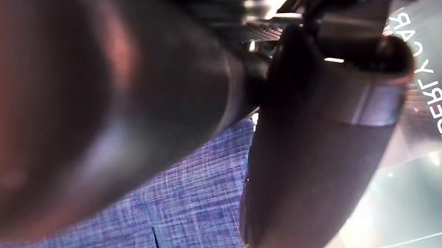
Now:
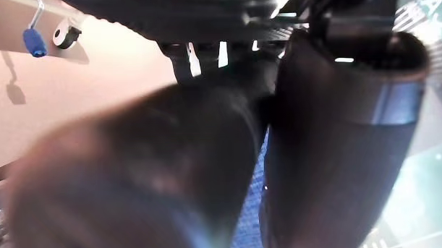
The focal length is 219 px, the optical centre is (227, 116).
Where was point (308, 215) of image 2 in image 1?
on the gripper
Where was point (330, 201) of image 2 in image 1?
on the gripper
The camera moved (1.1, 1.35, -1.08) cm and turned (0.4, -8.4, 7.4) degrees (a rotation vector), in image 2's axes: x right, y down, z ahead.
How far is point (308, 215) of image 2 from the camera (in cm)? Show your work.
In image 1: it moves with the camera, so can't triangulate
Estimated depth ≈ 5.7 cm
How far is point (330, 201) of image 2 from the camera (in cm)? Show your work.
In image 1: it moves with the camera, so can't triangulate
Estimated depth ≈ 5.4 cm
